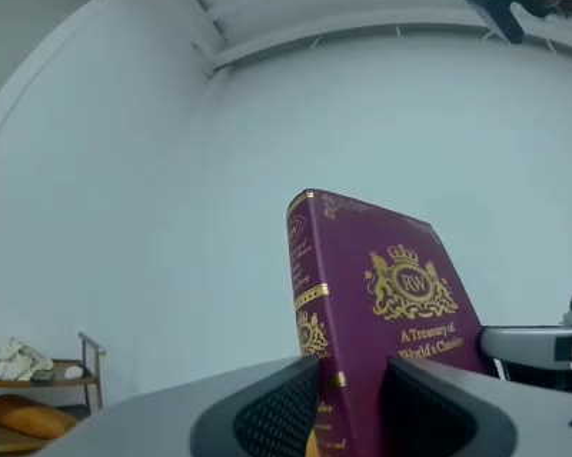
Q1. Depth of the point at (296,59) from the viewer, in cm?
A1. ~134.9 centimetres.

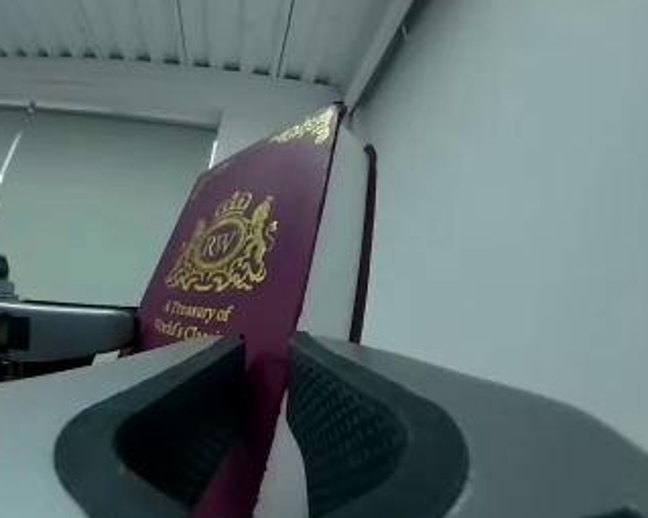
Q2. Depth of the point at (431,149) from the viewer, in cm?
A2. ~136.9 centimetres.

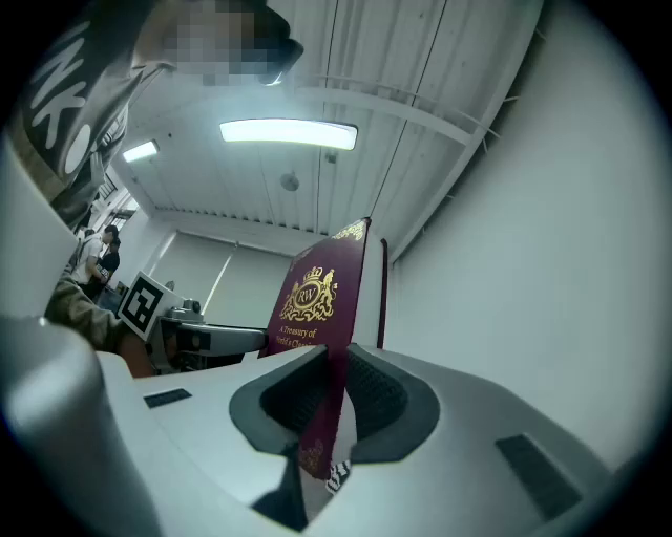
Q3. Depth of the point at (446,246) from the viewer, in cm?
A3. ~137.6 centimetres.

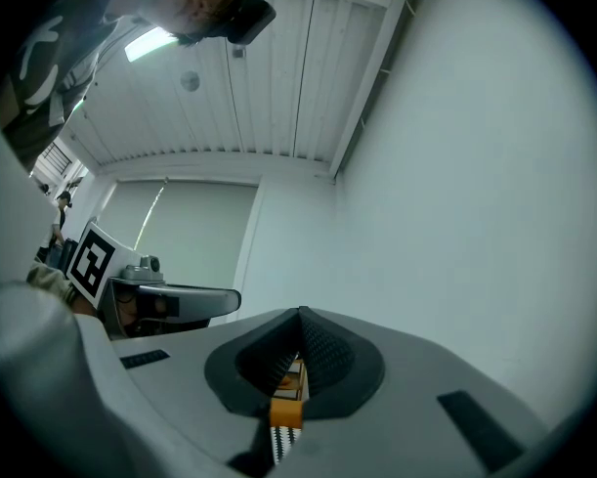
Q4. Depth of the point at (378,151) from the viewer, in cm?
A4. ~98.4 centimetres.

